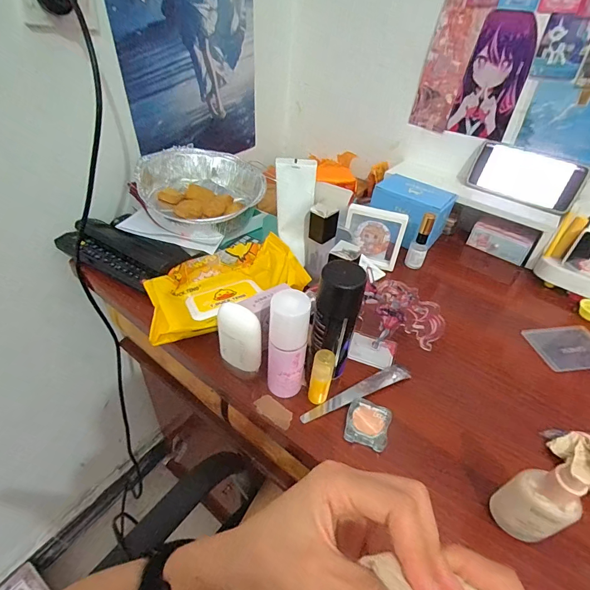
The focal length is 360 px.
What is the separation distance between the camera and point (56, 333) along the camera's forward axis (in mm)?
628

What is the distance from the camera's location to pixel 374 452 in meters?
0.36

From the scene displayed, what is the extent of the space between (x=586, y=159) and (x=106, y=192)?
750mm

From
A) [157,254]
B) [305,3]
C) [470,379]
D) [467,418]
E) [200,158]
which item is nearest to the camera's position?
[467,418]

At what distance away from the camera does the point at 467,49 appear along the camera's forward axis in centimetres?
59.0

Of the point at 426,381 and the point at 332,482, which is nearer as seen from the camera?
the point at 332,482

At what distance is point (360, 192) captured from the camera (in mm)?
756

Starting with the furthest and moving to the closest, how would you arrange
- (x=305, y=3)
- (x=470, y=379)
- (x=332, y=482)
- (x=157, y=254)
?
(x=305, y=3), (x=157, y=254), (x=470, y=379), (x=332, y=482)

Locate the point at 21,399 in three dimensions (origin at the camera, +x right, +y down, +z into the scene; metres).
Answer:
(-0.481, 0.185, 0.641)

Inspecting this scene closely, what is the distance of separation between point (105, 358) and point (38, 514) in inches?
15.11

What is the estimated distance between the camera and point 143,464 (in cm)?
100.4

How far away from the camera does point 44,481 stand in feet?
2.53

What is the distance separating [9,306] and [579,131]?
2.888ft

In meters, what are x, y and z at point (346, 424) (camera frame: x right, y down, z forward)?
(0.052, 0.131, 0.370)

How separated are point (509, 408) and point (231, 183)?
0.52 m

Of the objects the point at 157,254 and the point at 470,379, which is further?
the point at 157,254

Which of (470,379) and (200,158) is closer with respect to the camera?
(470,379)

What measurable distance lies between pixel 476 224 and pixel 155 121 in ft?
1.86

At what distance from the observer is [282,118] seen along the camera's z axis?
0.83 meters

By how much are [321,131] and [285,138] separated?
3.48 inches

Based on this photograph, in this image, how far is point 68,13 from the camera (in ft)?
1.40

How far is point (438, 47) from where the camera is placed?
24.10 inches

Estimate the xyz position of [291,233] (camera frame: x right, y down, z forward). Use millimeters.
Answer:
(-5, -85, 506)
